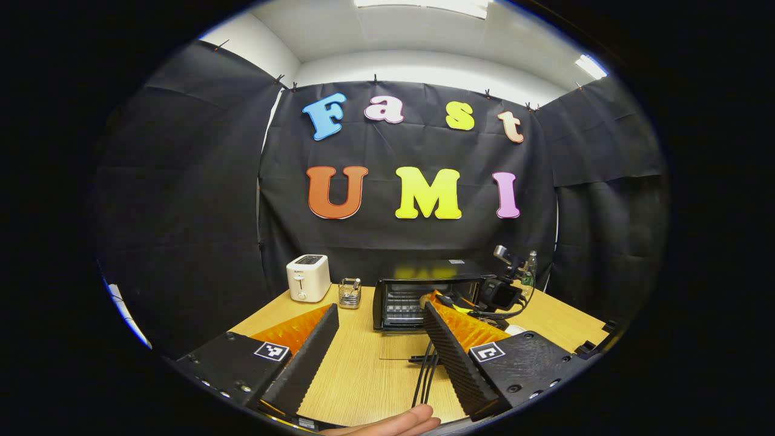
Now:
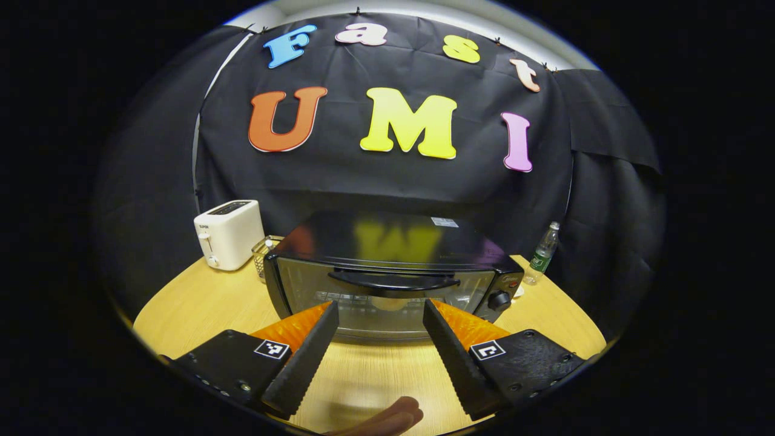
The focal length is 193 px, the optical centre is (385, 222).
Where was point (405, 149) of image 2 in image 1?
[426, 215]
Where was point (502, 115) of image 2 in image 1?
[493, 175]
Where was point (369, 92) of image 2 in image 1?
[397, 171]
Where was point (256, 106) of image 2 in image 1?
[312, 178]
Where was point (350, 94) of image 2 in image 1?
[384, 173]
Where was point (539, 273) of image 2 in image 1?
[530, 287]
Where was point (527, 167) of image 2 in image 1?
[515, 214]
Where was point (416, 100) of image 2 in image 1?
[430, 175]
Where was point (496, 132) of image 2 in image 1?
[490, 191]
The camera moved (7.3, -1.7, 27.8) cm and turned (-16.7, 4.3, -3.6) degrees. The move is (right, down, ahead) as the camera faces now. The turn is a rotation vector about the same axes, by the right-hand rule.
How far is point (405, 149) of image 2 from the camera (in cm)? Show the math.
Same point in image 1: (426, 215)
Lens distortion: too large to triangulate
Estimated depth ≈ 57.7 cm
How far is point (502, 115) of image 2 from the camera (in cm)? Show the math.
Same point in image 1: (493, 175)
Lens distortion: too large to triangulate
Estimated depth ≈ 54.1 cm
